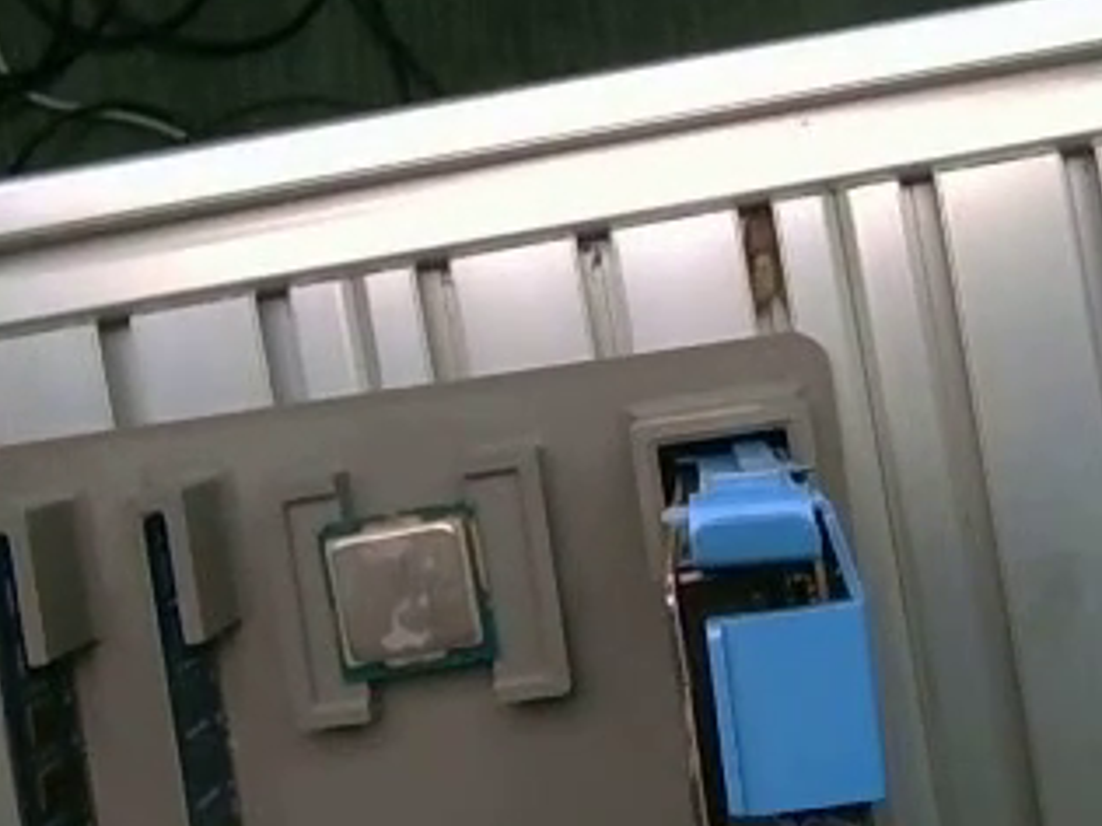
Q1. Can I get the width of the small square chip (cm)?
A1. Around 3.4 cm, I'd say.

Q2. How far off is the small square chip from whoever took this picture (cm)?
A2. Approximately 31.8 cm.

